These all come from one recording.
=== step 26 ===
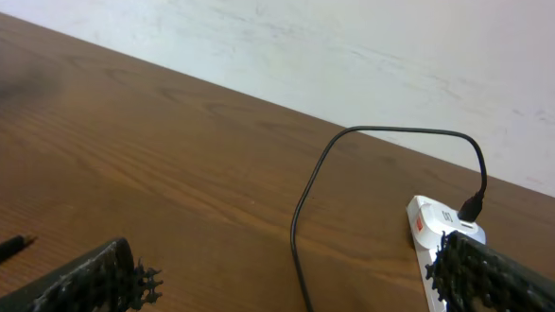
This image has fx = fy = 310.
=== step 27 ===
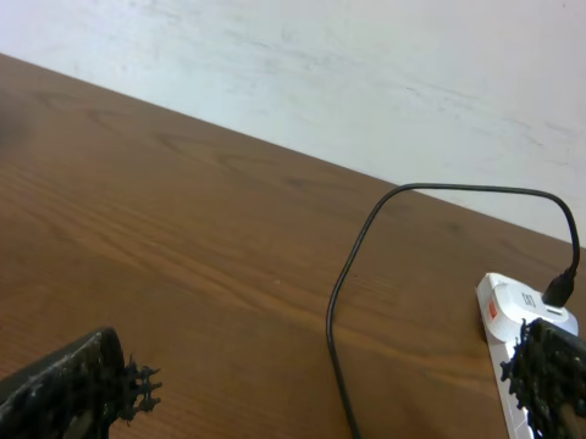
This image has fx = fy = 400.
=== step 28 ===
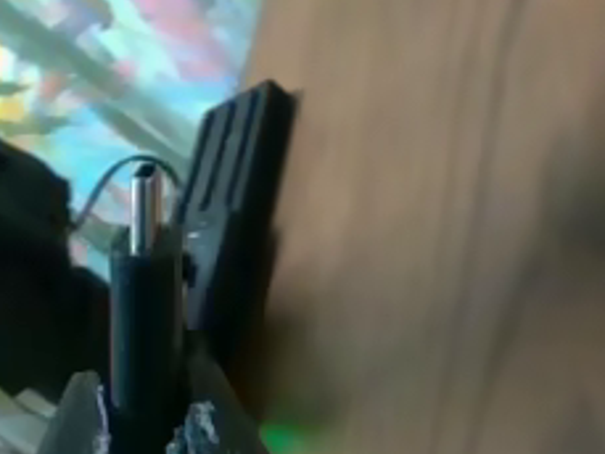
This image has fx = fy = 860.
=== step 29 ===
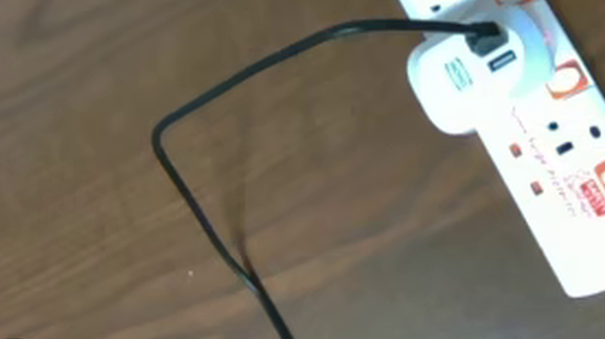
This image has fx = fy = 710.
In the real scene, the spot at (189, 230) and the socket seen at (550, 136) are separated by twenty-three centimetres, point to point.
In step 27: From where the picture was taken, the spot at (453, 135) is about fifty-five centimetres away.
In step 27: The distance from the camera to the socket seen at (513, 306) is thirty-two centimetres.
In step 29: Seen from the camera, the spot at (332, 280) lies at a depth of forty-three centimetres.
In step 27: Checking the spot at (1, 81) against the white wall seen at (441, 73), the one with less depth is the white wall seen at (441, 73).
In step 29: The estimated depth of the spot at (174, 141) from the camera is forty-seven centimetres.
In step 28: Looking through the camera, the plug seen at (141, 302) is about nine centimetres away.
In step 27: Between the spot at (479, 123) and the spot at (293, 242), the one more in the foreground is the spot at (293, 242).
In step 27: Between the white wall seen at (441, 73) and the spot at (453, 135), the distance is nine centimetres.
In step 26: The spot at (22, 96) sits forty-three centimetres from the camera.
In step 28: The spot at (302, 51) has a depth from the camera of fifty-six centimetres.
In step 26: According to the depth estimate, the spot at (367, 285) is thirty centimetres from the camera.
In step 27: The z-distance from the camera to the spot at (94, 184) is forty-three centimetres.
